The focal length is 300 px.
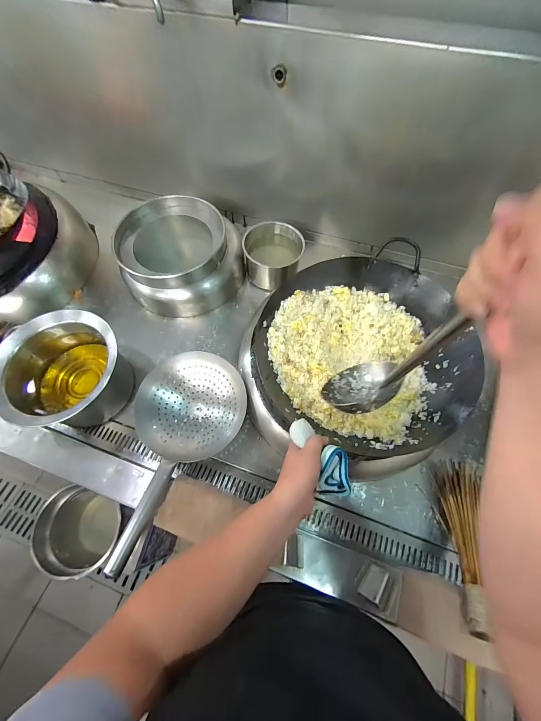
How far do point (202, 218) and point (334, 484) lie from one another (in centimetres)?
78.5

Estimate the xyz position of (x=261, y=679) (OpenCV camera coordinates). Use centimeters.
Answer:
(-0.7, 25.5, 23.5)

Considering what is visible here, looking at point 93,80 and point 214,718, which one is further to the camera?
point 93,80

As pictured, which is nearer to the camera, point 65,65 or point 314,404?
point 314,404

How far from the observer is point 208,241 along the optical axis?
0.890 m

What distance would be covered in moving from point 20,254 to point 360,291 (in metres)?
0.903

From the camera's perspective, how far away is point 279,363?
62.1 cm

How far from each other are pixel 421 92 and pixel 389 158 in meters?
0.125

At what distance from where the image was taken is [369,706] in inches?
8.68

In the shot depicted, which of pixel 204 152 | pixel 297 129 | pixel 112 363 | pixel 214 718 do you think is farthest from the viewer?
pixel 204 152

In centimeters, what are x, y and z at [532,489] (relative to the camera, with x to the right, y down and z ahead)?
(19.1, 9.4, 21.4)

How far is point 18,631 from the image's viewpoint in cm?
109.2

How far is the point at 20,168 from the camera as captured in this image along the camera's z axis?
115.8cm

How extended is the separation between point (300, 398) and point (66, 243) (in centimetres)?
82.9

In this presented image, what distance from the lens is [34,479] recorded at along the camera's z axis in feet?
4.196

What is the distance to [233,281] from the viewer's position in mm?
883

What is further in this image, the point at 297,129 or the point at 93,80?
the point at 93,80

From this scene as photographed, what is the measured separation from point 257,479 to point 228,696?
0.477 meters

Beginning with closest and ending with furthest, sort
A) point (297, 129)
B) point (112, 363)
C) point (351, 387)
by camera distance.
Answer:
point (351, 387)
point (112, 363)
point (297, 129)

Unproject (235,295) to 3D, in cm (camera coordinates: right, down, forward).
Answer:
(-10.7, -20.1, 91.3)

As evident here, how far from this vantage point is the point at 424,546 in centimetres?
61.8

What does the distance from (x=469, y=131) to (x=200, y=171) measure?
0.821 m

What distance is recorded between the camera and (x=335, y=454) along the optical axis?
17.75 inches
